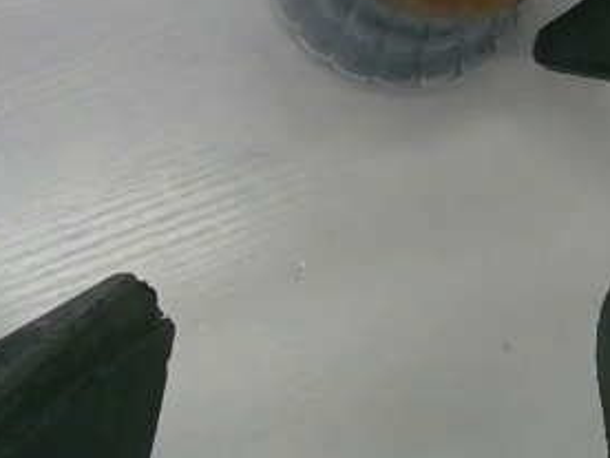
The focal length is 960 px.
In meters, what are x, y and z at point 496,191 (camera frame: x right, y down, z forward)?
(0.081, -0.016, 0.397)

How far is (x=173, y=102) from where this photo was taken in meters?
0.384

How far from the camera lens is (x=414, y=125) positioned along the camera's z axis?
0.396 metres

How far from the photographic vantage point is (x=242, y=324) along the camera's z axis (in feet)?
1.241

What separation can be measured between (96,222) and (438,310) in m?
0.139

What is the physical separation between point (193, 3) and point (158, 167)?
6.8 cm

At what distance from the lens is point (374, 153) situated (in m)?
0.392

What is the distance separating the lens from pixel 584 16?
1.057ft

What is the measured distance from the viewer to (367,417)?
1.249ft

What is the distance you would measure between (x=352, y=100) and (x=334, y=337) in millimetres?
96

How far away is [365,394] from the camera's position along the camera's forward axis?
382 millimetres

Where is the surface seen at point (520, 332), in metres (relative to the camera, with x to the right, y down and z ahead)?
(0.090, 0.043, 0.392)

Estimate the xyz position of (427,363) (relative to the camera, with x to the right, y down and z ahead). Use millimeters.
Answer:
(50, 54, 386)

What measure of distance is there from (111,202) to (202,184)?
35 mm

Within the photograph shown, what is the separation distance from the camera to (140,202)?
379 millimetres

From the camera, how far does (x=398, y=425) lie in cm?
38.2

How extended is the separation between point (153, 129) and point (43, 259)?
0.211ft
